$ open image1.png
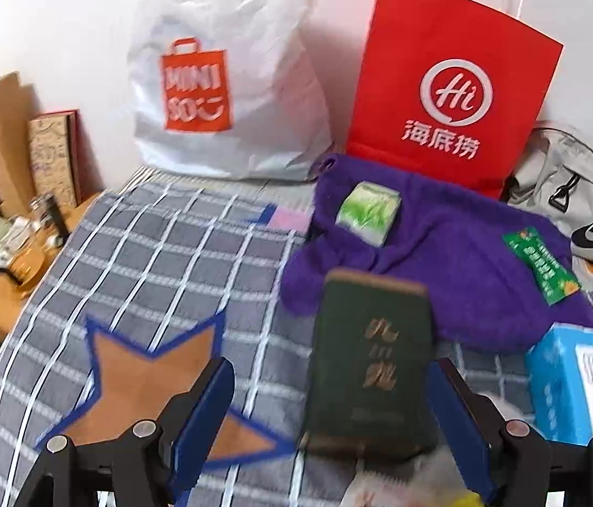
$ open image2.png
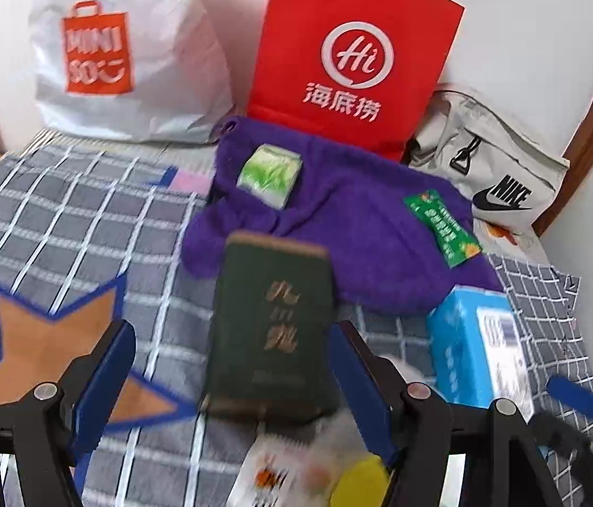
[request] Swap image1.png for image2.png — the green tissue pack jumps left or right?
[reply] left
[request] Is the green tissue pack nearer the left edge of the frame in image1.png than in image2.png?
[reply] no
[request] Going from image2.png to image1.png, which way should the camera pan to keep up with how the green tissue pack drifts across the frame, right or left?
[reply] right
